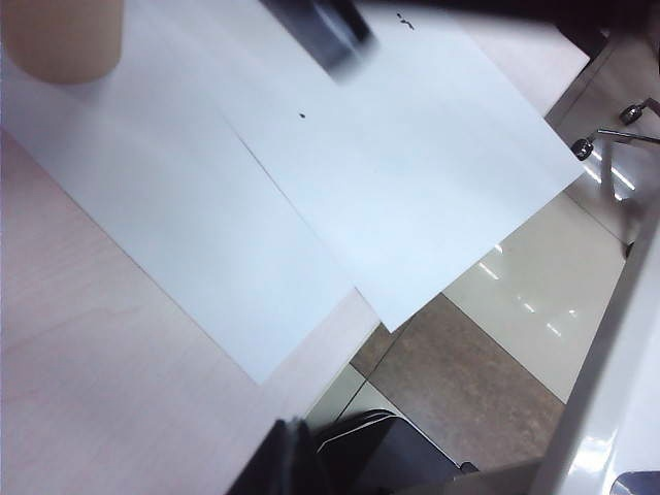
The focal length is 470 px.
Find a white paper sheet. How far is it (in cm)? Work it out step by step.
Pixel: (136, 143)
Endpoints: (87, 83), (314, 327)
Size in pixels = √((314 - 87)² + (327 - 83)²) = 333 px
Actual size ≈ 16.4 cm
Depth = focal length · actual size / size in pixels = 470 · 16.4 / 333 = 23.1 cm
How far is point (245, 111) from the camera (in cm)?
25.8
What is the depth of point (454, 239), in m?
0.269
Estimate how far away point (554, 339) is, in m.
1.184
